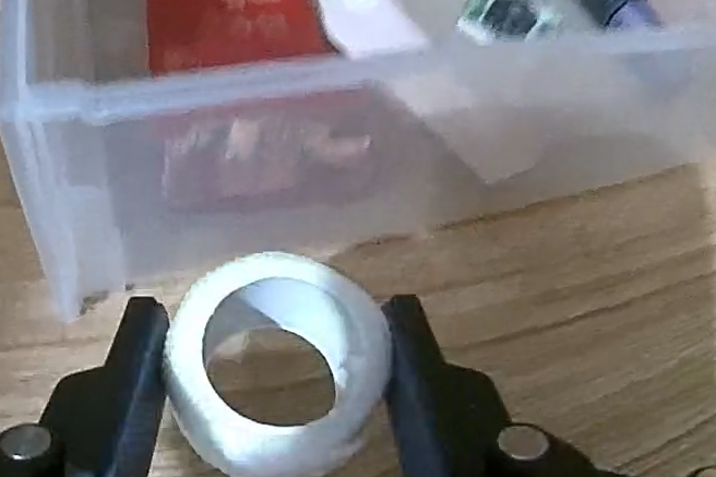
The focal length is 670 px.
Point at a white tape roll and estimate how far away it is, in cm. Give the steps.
Position in the image: (261, 290)
Edges: (171, 324), (372, 413)
Size in the image = √((372 − 171)² + (413 − 324)²) = 220 px
Physical size ≈ 3.7 cm
Distance = focal length × physical size ÷ size in the image = 670 × 3.7 ÷ 220 = 11.3 cm
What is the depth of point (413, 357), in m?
0.097
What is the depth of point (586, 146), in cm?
18.3
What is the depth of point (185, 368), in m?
0.103
